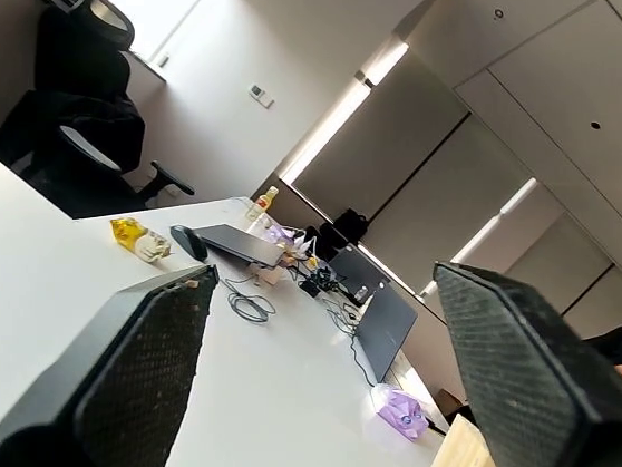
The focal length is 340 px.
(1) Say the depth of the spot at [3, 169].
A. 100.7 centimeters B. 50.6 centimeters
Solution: B
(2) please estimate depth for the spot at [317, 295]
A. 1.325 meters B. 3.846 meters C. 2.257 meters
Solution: A
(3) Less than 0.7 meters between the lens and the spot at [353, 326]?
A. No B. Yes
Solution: A
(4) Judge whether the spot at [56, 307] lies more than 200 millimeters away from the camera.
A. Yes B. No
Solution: A
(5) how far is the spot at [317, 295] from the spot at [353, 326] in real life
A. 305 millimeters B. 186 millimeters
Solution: B
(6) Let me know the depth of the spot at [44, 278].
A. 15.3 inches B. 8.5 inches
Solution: A
